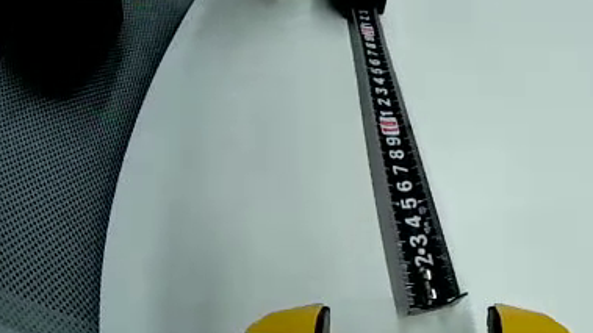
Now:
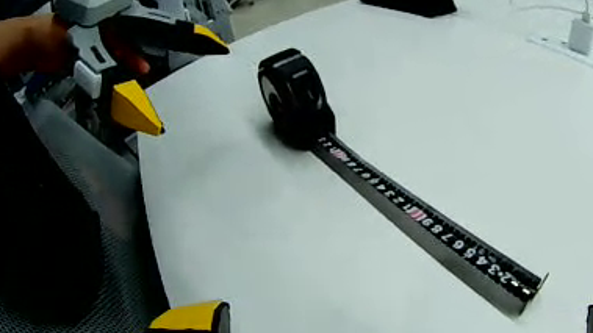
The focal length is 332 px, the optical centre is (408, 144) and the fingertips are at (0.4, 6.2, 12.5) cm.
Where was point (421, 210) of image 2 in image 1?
[399, 125]
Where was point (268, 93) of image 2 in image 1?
out of view
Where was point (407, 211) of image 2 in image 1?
[381, 119]
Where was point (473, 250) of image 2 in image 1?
[414, 203]
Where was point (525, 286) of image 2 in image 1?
[435, 287]
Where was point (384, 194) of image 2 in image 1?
[374, 88]
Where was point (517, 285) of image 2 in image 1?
[428, 278]
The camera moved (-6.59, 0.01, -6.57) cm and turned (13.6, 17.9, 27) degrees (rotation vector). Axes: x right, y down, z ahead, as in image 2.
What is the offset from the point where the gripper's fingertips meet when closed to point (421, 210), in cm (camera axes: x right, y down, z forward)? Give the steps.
In image 1: (399, 125)
Lens distortion: small
With the camera's turn undone = (399, 125) rotated by (-13.6, -17.9, -27) degrees = (304, 236)
Parallax in x = 304 - 421 = -117 px
Pixels from centre = 304 - 408 = -104 px
Depth = (focal length * move right - pixels from centre * move ahead) / parallax = (332 * (-6.59) - (-104) * (-6.57)) / (-117) = (-2187.88 - 683.28) / (-117) = -2871.16 / (-117) = 24.5 cm
Right of the camera = (x - centre x) * depth / focal length = (421 - 408) * 24.5 / 332 = 1.0 cm
Down from the camera = (y - centre y) * depth / focal length = (210 - 144) * 24.5 / 332 = 4.9 cm
Offset = (right, down, depth) - fingertips = (1.0, 4.9, 24.5) - (0.4, 6.2, 12.5) = (0.6, -1.3, 12.0) cm
Between the fingers? no
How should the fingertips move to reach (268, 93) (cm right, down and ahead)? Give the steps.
In image 1: out of view, so can't triangulate
Estimated depth ≈ 31.2 cm
Right of the camera ≈ -14.2 cm
Down from the camera ≈ -5.2 cm
Offset = (right, down, depth) - fingertips = (-14.2, -5.2, 31.2) - (0.4, 6.2, 12.5) = (-14.6, -11.4, 18.7) cm
Between the fingers? no
